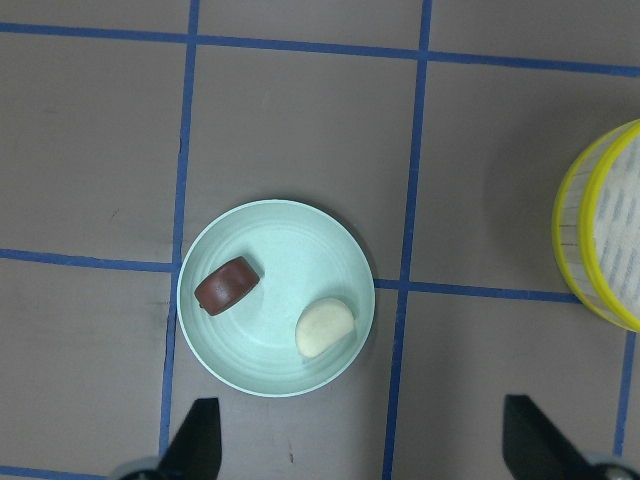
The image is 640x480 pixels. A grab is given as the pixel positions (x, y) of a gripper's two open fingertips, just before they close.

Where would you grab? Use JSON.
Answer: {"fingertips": [[212, 261], [247, 308]]}

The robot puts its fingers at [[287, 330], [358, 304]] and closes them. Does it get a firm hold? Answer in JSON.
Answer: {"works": true}

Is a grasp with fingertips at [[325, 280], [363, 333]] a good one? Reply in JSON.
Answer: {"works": false, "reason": "blocked"}

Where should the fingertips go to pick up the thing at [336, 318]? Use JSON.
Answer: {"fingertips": [[303, 297], [340, 345]]}

